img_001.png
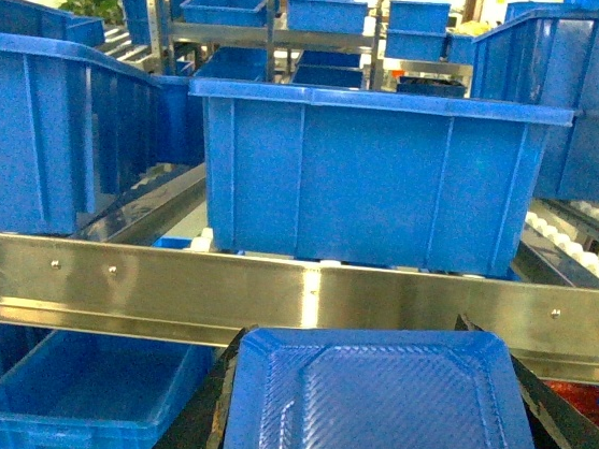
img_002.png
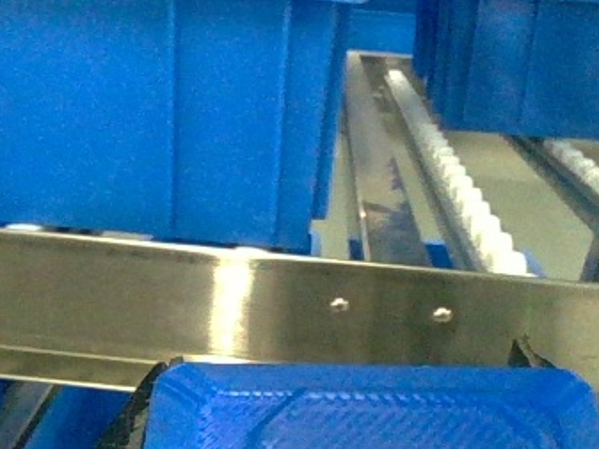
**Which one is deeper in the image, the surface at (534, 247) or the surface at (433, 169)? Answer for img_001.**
surface at (534, 247)

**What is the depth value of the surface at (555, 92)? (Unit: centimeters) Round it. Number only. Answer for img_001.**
76

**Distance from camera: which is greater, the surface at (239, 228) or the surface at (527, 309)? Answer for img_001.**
surface at (239, 228)

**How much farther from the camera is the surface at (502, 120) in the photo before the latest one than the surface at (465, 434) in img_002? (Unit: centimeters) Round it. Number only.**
31

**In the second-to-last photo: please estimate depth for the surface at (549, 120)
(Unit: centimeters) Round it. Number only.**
38

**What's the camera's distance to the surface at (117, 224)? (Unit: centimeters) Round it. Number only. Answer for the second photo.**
45

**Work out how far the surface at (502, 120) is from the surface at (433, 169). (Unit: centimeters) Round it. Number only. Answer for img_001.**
7

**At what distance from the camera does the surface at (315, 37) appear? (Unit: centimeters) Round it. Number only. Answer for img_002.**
41

